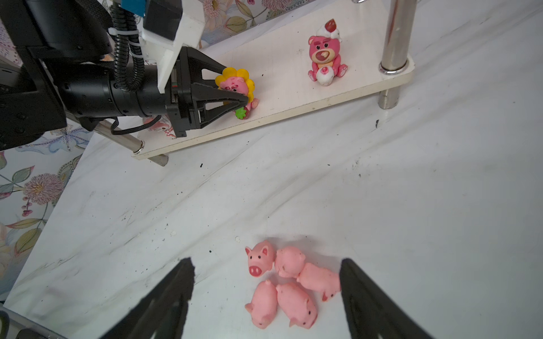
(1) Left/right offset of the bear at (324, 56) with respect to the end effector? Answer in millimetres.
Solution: About 75 millimeters to the right.
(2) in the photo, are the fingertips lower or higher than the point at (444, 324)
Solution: The fingertips are higher in the photo.
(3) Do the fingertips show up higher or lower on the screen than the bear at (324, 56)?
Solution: In the image, the fingertips appear lower than the bear at (324, 56).
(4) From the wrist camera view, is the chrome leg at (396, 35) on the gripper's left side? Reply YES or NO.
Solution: NO
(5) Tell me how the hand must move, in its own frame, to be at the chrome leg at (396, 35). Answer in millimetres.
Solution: The TCP reaches the chrome leg at (396, 35) after a tool-frame translation of 138 millimeters to the right, 107 millimeters up and 164 millimeters forward.
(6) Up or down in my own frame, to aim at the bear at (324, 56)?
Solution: Shift up, then it points at the bear at (324, 56).
